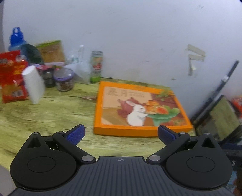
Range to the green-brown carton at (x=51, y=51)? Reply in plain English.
The estimated depth of the green-brown carton at (x=51, y=51) from the camera is 50.6 cm.
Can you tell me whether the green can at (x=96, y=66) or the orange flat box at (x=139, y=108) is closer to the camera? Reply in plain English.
Out of the green can at (x=96, y=66) and the orange flat box at (x=139, y=108), closest to the camera is the orange flat box.
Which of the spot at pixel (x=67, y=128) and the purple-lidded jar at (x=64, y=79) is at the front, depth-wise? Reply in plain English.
In the comparison between the spot at pixel (x=67, y=128) and the purple-lidded jar at (x=64, y=79), the closer to the camera is the spot at pixel (x=67, y=128).
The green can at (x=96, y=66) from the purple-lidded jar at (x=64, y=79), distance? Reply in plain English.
The distance from the green can at (x=96, y=66) to the purple-lidded jar at (x=64, y=79) is 17.2 cm.
